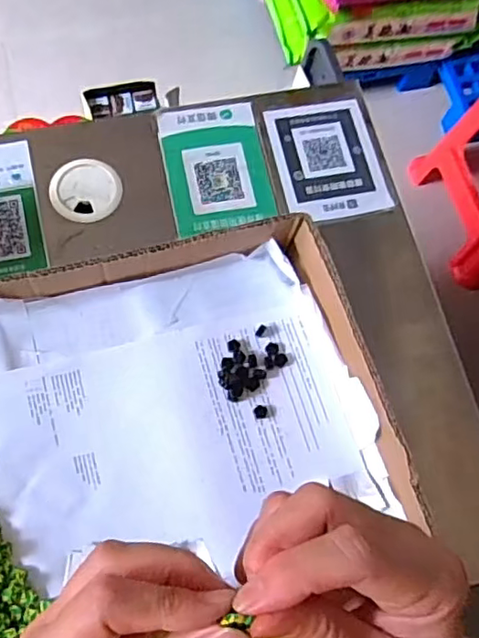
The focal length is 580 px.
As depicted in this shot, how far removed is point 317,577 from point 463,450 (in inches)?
14.94

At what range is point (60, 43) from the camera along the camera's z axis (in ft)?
5.547

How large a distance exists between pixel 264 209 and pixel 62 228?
0.634 ft

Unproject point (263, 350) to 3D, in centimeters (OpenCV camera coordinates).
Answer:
(1.8, 3.0, 51.0)

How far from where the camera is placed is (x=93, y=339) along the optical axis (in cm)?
49.8

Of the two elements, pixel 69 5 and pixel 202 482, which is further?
pixel 69 5

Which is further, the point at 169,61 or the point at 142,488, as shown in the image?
the point at 169,61

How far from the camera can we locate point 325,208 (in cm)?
59.5

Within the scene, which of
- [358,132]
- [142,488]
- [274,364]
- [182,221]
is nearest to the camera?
[142,488]

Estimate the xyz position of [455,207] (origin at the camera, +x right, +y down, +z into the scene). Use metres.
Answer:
(0.526, -0.266, 1.599)

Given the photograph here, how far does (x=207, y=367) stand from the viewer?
0.497 metres

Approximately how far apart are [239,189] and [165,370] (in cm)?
20.2

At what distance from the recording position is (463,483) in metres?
0.520

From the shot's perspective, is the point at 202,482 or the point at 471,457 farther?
the point at 471,457

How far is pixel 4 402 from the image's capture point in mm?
457

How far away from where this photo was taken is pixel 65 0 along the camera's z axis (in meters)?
1.762

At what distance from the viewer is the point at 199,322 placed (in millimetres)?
515

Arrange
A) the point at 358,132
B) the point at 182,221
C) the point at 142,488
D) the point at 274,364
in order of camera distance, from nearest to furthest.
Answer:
1. the point at 142,488
2. the point at 274,364
3. the point at 182,221
4. the point at 358,132

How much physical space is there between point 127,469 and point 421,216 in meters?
1.431

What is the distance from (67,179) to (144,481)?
0.981ft

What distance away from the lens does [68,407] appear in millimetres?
468

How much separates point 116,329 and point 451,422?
303mm

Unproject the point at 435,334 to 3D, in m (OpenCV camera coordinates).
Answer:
(0.172, 0.018, 0.557)
